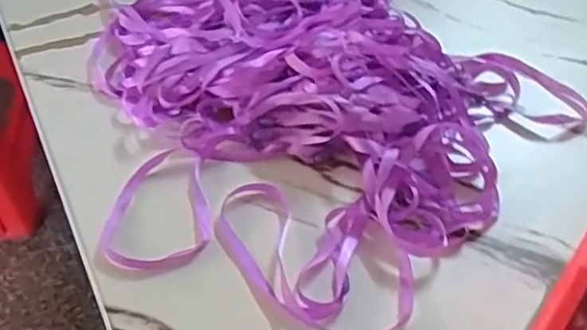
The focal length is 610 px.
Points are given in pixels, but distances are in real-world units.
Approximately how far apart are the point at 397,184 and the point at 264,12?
0.258 meters

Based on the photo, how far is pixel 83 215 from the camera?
0.494 metres

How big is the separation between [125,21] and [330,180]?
279 millimetres

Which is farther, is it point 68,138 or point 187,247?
point 68,138

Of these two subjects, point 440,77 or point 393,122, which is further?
point 440,77

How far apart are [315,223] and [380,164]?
7.0 cm

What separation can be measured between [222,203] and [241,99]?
0.334 feet

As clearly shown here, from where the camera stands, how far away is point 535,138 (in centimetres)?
55.9

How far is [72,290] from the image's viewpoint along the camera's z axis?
128.2 centimetres

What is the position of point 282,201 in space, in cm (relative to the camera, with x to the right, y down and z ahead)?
(-0.8, 2.9, 49.4)

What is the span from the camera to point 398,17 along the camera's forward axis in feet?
2.057

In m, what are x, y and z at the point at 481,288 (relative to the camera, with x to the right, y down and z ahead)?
(0.140, 0.091, 0.449)

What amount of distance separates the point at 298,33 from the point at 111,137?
0.666ft

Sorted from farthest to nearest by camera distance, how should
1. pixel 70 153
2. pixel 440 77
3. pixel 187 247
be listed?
pixel 440 77, pixel 70 153, pixel 187 247

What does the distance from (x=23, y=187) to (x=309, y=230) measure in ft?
3.676

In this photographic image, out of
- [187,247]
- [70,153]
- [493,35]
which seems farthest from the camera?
[493,35]

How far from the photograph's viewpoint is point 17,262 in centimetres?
133.1

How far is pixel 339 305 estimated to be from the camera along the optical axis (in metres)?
0.427

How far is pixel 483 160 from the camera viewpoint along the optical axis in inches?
19.98

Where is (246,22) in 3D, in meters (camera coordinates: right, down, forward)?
(-0.047, -0.144, 0.615)

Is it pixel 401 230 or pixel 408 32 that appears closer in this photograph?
pixel 401 230

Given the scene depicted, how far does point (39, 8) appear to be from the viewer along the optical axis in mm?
672

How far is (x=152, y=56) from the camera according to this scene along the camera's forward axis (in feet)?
1.910
